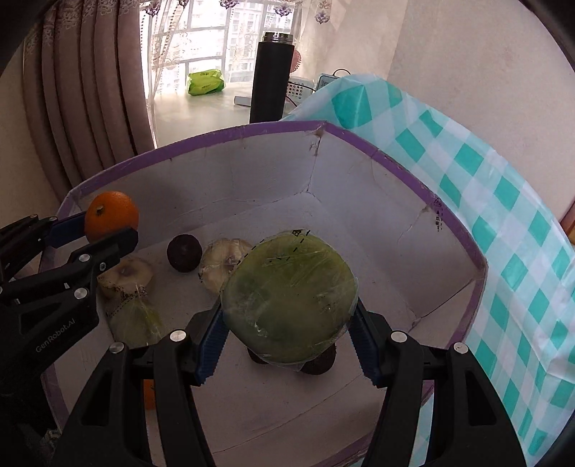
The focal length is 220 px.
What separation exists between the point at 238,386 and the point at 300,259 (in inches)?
5.74

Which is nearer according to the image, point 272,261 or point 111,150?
point 272,261

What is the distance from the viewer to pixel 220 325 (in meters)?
0.092

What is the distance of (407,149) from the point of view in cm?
32.8

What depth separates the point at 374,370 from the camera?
0.215 feet

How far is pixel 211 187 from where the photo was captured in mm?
241

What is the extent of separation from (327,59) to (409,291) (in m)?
0.963

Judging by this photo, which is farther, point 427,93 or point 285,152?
point 427,93

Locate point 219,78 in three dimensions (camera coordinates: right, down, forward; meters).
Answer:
(-0.244, -0.564, 0.602)

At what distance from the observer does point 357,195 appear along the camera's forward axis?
0.258 meters

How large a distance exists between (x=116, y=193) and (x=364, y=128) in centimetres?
30.4

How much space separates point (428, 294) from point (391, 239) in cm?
7.6

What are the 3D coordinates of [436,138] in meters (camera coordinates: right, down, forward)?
(0.308, -0.209, 0.354)

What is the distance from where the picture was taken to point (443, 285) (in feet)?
0.589

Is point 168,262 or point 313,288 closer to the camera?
point 313,288

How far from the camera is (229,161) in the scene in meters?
0.230

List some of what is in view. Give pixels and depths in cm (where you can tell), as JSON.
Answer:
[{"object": "orange", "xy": [111, 214], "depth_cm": 11.1}, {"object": "box", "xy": [359, 201], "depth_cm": 25.8}, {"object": "plastic-wrapped green fruit", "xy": [289, 300], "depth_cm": 9.2}, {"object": "teal-and-white checked cloth", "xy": [485, 172]}]

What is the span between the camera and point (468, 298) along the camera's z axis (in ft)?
0.417
